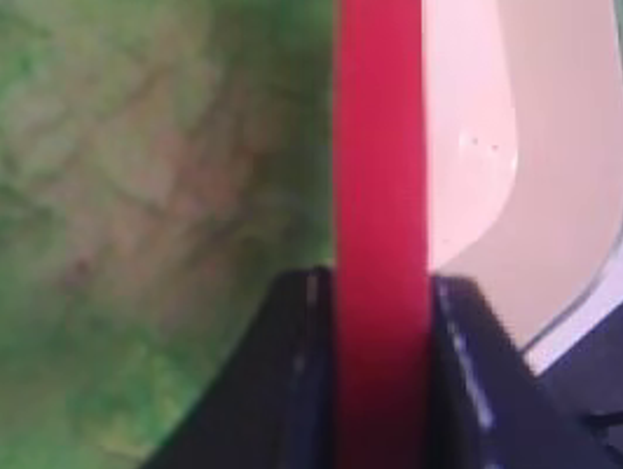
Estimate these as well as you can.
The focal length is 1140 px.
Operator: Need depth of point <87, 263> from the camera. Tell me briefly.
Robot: About 15.8 centimeters.
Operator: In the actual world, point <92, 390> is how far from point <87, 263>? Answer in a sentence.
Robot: It's about 1.8 centimeters.
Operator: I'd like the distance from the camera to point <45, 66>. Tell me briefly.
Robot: Looks like 14.7 centimeters.
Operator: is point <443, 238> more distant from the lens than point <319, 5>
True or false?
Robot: true
